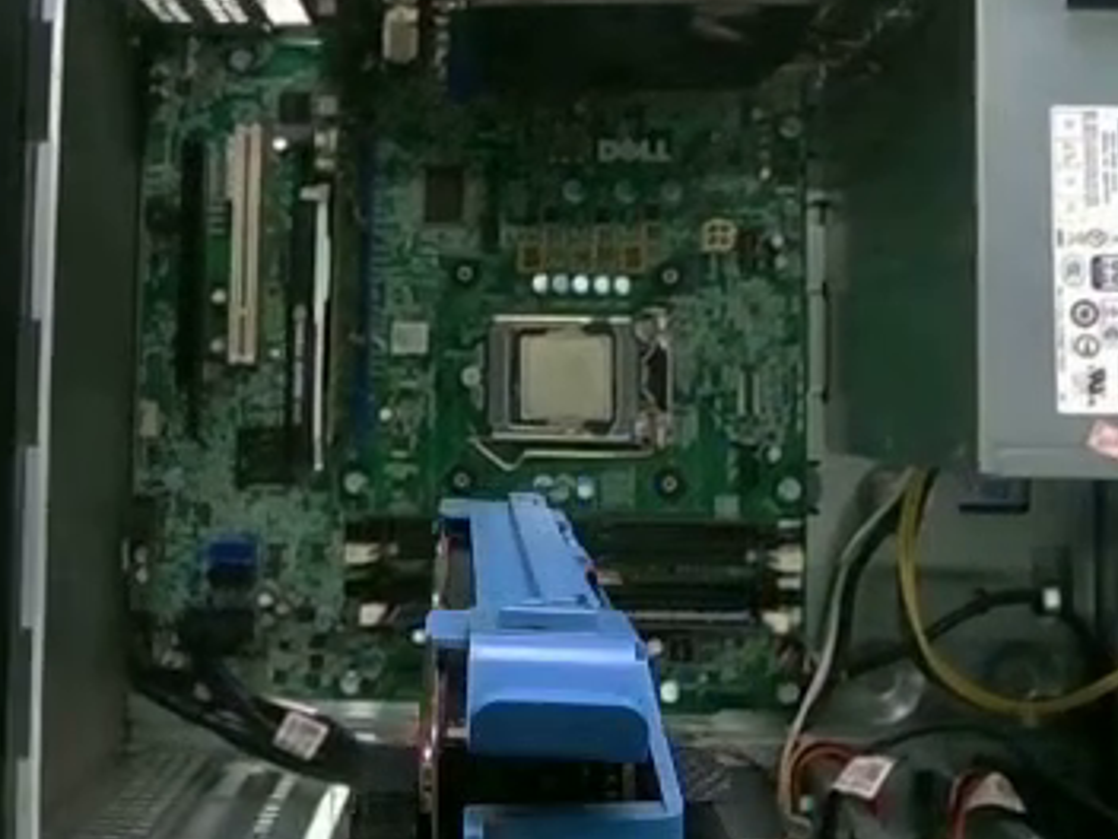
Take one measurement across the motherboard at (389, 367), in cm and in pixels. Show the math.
Physical span ≈ 24.6 cm
Opposite edges: (143, 361), (809, 378)
Span in pixels = √((809 - 143)² + (378 - 361)²) = 666 px
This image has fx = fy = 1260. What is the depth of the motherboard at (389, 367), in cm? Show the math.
Depth = focal length × physical span / span in pixels = 1260 × 24.6 / 666 = 46.5 cm
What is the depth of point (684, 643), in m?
0.451
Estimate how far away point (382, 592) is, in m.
0.447
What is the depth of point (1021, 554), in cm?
46.3
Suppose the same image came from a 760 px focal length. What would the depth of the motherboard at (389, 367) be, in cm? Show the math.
Depth = focal length × physical span / span in pixels = 760 × 24.6 / 666 = 28.1 cm
